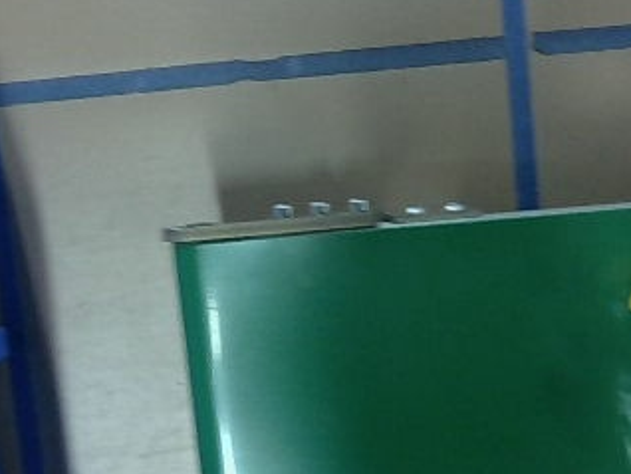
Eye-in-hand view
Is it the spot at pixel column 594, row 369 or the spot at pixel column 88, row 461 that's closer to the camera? spot at pixel column 594, row 369
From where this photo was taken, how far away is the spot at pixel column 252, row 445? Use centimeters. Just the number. 35
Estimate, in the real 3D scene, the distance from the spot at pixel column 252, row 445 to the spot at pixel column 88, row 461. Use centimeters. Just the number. 11
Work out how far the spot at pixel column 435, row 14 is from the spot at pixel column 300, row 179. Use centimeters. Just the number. 9
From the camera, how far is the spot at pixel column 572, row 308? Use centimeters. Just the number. 35
